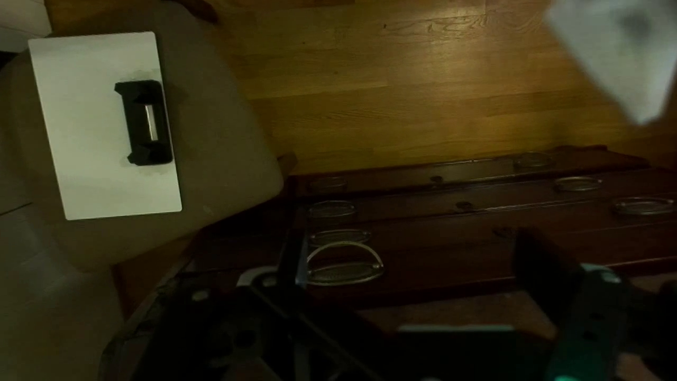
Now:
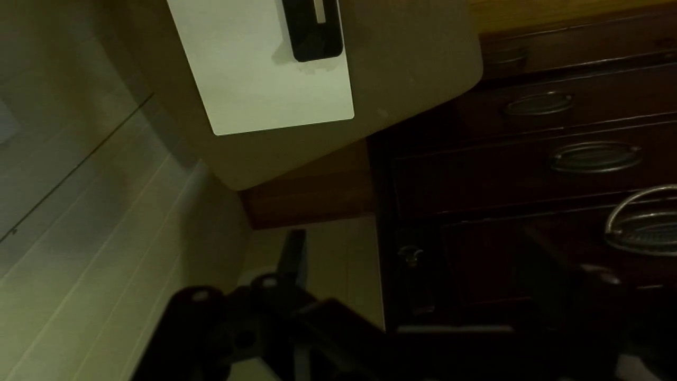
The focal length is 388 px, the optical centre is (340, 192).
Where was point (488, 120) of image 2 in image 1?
[292, 220]
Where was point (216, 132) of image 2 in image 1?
[67, 217]
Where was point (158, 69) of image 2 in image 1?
[29, 165]
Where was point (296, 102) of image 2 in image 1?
[136, 196]
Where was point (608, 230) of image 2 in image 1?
hidden
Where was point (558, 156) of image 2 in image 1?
[313, 237]
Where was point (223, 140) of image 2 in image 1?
[74, 224]
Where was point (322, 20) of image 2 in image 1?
[155, 138]
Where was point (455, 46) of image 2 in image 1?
[256, 163]
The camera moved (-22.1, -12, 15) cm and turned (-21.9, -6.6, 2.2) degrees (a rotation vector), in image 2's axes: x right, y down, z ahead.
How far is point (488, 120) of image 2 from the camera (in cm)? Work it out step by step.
Match in image 1: (292, 220)
Lens distortion: small
Corrected for the turn = (292, 220) rotated by (21.9, 6.6, -2.2) degrees = (334, 69)
Parallax in x = 334 - 488 = -154 px
Pixels from centre = 334 - 340 = -6 px
Depth = (focal length · move right - pixels from centre · move ahead) / parallax = (388 · (-22.1) - (-6) · 15) / (-154) = (-8574.8 - (-90)) / (-154) = -8484.8 / (-154) = 55.1 cm
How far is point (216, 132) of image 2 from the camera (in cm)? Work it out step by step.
Match in image 1: (67, 217)
Lens distortion: small
Corrected for the turn = (67, 217) rotated by (21.9, 6.6, -2.2) degrees = (118, 78)
Parallax in x = 118 - 216 = -98 px
Pixels from centre = 118 - 340 = -222 px
Depth = (focal length · move right - pixels from centre · move ahead) / parallax = (388 · (-22.1) - (-222) · 15) / (-98) = (-8574.8 - (-3330)) / (-98) = -5244.8 / (-98) = 53.5 cm
